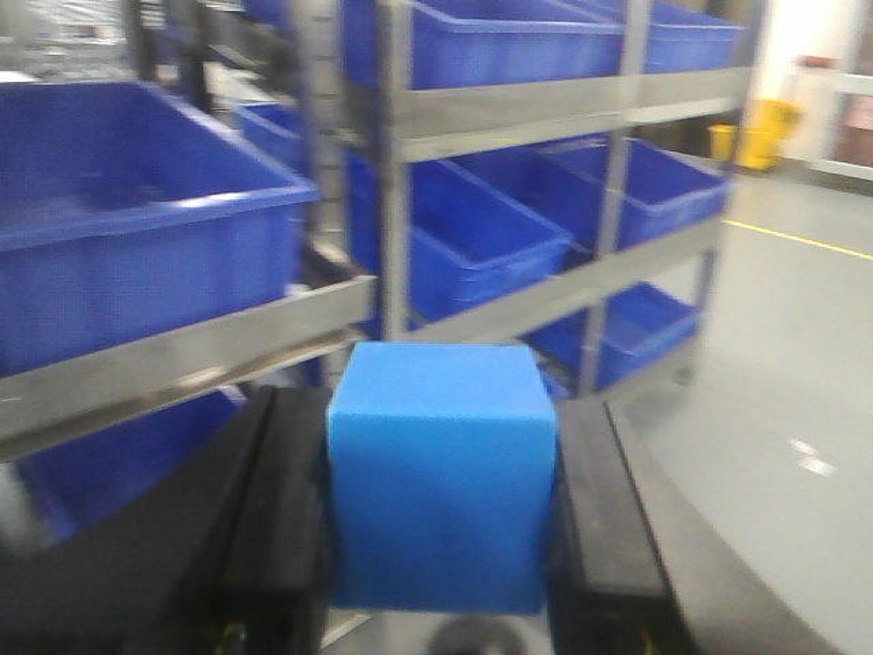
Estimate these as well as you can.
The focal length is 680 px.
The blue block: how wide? 31 mm
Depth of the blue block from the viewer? 94 mm
